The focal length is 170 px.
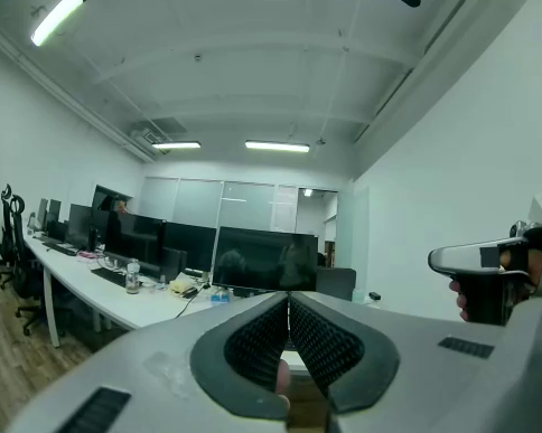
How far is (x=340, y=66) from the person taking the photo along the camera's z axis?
1332 millimetres

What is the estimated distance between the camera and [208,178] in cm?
367.7

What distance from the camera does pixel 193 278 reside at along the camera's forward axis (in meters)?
1.34

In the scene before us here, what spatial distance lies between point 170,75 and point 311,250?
3.33 m

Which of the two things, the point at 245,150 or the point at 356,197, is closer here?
the point at 356,197

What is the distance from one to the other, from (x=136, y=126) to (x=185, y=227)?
3.83m

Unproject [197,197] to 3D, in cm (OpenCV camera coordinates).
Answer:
(-164.6, -41.7, 364.4)

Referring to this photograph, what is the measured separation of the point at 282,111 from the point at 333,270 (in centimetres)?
277.9

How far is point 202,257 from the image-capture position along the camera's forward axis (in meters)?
1.31

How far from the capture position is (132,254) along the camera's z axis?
1.03 m

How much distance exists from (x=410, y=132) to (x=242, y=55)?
242.0cm

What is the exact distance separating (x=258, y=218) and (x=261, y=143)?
4.850ft

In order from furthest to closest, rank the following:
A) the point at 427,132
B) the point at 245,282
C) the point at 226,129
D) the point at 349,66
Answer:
the point at 226,129 > the point at 349,66 > the point at 427,132 > the point at 245,282

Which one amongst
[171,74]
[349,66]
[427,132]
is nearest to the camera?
[427,132]

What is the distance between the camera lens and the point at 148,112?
2.85m

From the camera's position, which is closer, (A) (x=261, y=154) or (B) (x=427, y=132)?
(B) (x=427, y=132)

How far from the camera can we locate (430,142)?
1208 millimetres

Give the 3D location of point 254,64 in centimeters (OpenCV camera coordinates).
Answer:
(-26.9, -217.3, 190.9)

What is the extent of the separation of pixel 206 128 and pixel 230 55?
2066 mm

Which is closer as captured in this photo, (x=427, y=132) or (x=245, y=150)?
(x=427, y=132)

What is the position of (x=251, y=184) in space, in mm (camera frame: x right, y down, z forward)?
(-424, -696, 3578)

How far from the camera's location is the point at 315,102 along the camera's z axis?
98.20 inches

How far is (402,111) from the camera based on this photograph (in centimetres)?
175.1
